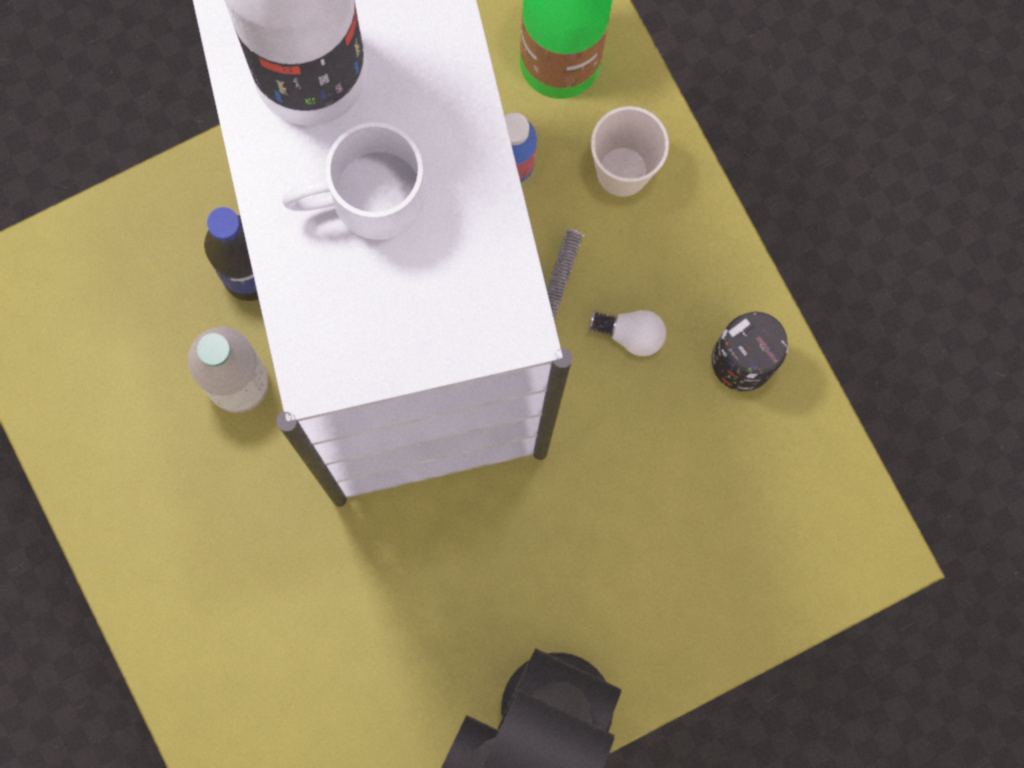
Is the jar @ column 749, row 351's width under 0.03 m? No.
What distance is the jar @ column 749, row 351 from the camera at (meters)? Approx. 2.06 m.
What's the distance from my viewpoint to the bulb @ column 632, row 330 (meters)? Approx. 2.13 m.
